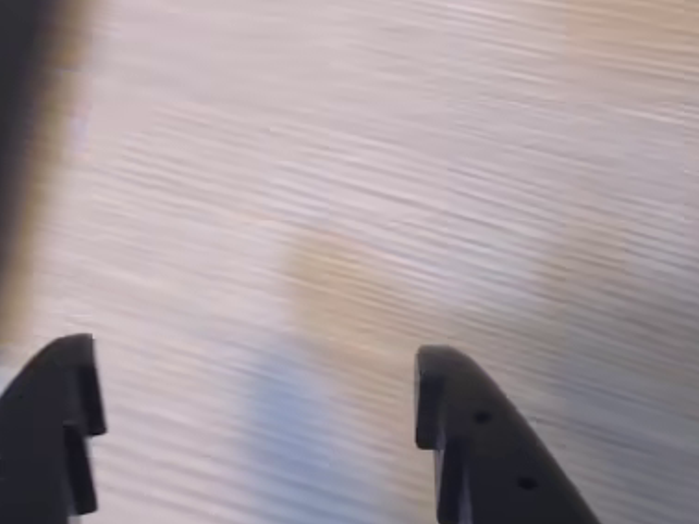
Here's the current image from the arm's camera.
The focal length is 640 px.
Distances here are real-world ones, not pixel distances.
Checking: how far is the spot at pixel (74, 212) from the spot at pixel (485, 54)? approx. 109 mm
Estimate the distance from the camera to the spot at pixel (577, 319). approx. 156 mm
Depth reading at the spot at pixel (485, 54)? approx. 158 mm
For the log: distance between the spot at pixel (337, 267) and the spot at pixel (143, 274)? approx. 50 mm
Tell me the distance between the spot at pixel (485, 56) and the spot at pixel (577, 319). approx. 66 mm
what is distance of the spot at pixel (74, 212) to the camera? approx. 165 mm
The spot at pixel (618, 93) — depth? approx. 156 mm
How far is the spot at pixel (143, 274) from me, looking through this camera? approx. 163 mm
